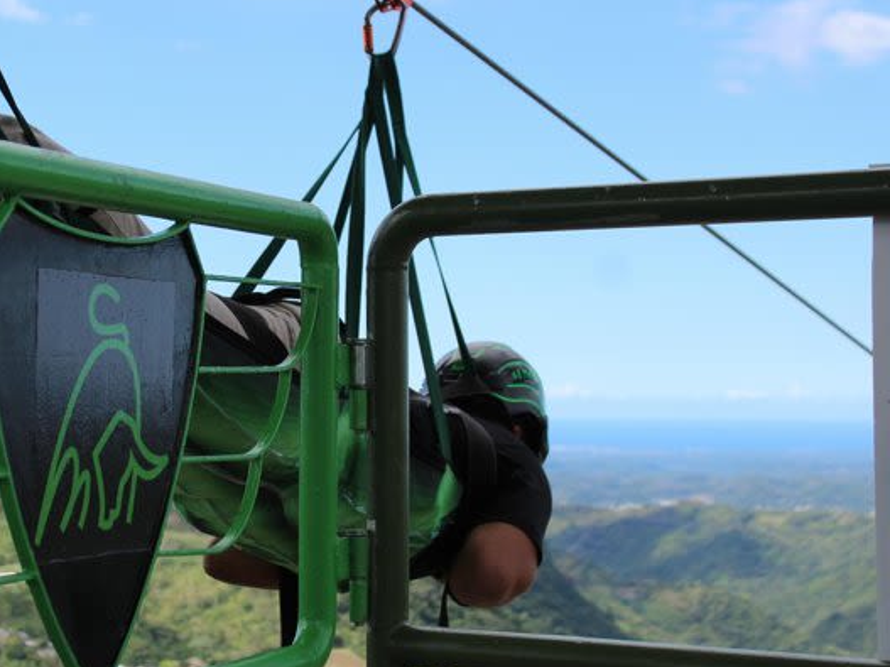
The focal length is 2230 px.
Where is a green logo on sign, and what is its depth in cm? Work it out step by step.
Pixel: (115, 422)
Edge pixels: (81, 527), (119, 294)
Apparent span = √((119 − 81)² + (527 − 294)²) = 236 px
Physical span ≈ 35.0 cm
Distance from the camera = focal length × physical span / apparent span = 2230 × 35.0 / 236 = 330.7 cm
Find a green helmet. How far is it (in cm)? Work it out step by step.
Pixel: (499, 387)
Edge pixels: (448, 353), (546, 424)
Apparent span = √((546 − 448)² + (424 − 353)²) = 121 px
Physical span ≈ 27.0 cm
Distance from the camera = focal length × physical span / apparent span = 2230 × 27.0 / 121 = 497.6 cm
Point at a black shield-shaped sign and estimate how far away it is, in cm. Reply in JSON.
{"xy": [92, 414], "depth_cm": 325.5}
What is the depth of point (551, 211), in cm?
359.6
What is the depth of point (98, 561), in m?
3.291
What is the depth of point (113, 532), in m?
3.320
